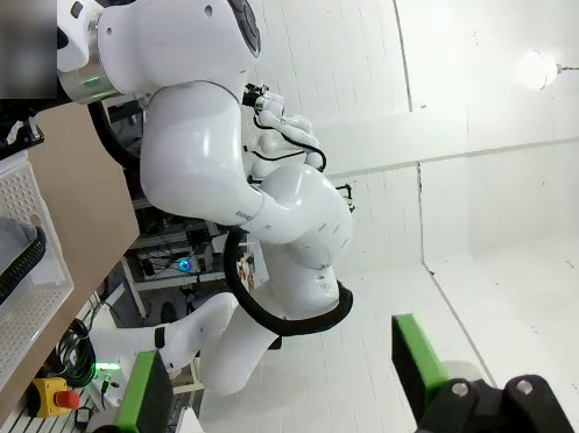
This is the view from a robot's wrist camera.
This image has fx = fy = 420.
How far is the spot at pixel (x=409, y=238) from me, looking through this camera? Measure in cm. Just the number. 359.1
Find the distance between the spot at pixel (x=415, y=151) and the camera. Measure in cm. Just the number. 331.4
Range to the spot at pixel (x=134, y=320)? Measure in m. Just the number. 2.799
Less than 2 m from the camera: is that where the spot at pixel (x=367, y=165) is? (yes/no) no
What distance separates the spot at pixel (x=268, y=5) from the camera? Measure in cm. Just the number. 292.0
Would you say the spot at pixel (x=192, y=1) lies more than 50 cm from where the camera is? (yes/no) no
